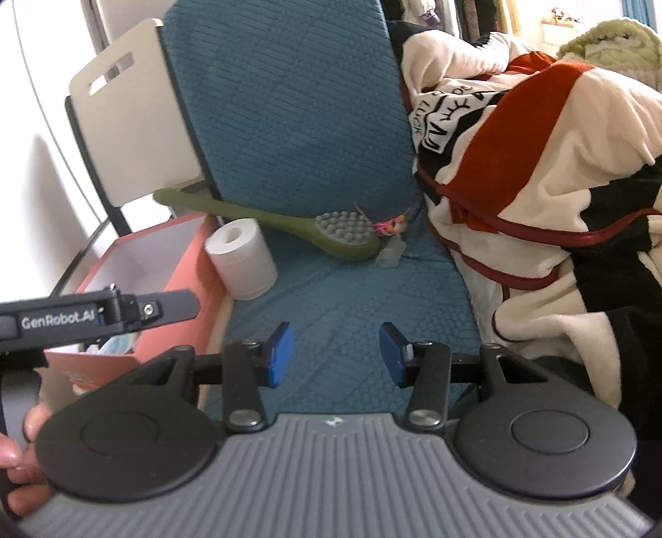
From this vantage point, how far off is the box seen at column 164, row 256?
62 centimeters
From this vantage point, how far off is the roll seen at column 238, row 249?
45 centimeters
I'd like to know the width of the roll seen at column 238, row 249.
9 centimeters
